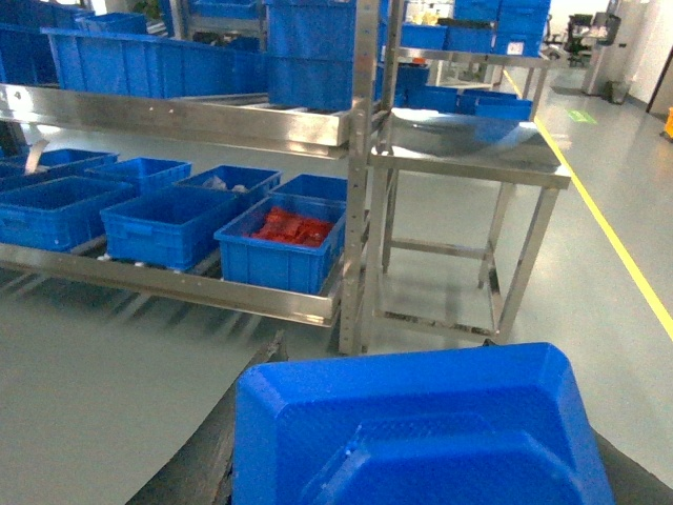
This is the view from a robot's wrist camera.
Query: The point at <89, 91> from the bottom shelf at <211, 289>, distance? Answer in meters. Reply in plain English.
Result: The distance of the point at <89, 91> from the bottom shelf at <211, 289> is about 0.66 metres.
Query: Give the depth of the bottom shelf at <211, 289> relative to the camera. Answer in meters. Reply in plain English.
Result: The depth of the bottom shelf at <211, 289> is 1.38 metres.
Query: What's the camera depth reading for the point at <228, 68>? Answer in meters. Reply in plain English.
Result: The point at <228, 68> is at a depth of 1.48 metres.
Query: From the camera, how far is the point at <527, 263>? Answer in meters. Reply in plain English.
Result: The point at <527, 263> lies at roughly 1.29 metres from the camera.
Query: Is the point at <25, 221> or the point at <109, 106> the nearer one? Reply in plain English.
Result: Between the point at <25, 221> and the point at <109, 106>, the one closer to the camera is the point at <109, 106>.
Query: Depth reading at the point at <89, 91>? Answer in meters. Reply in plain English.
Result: The point at <89, 91> appears at a camera distance of 1.17 metres.
